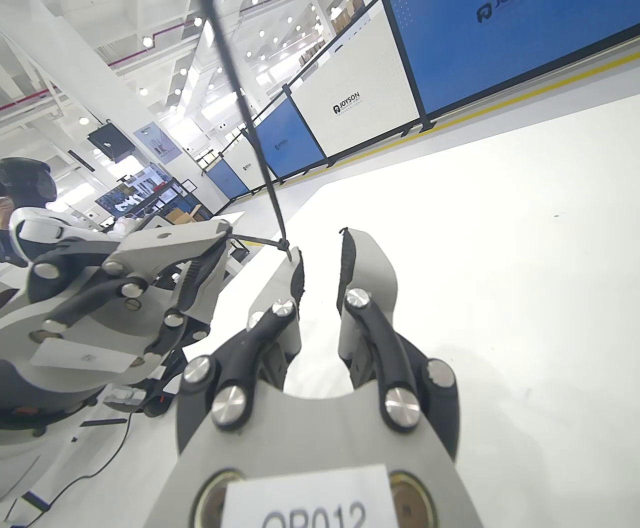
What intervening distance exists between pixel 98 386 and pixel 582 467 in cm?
27.9

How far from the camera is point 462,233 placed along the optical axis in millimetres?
278

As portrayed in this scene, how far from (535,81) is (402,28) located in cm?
104.3

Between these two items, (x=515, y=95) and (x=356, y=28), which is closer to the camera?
(x=515, y=95)

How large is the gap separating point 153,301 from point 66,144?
255.45 inches

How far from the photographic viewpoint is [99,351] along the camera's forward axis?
0.394ft

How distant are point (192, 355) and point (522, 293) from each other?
1.622 ft

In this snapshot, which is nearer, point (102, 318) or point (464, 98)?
point (102, 318)

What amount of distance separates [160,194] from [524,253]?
3644 mm

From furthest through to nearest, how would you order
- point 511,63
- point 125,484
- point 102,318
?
point 511,63 > point 125,484 > point 102,318

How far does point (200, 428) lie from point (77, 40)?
16.978 feet

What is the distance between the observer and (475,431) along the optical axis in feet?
0.495

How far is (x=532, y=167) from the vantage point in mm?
289

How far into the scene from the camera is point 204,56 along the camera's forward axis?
4.588m

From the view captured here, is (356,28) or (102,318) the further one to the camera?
(356,28)

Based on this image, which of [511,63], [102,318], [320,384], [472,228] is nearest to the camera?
[102,318]

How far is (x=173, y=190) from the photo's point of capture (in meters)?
3.000

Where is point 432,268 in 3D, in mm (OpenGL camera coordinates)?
(128, -19, -266)

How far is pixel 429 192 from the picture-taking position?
372 mm

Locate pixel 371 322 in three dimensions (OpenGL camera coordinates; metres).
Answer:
(0.017, -0.024, -0.079)

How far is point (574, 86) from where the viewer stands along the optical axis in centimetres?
130.2

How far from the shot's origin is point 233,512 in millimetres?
42

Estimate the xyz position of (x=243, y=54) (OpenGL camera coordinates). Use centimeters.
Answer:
(-167.2, 410.5, -461.5)
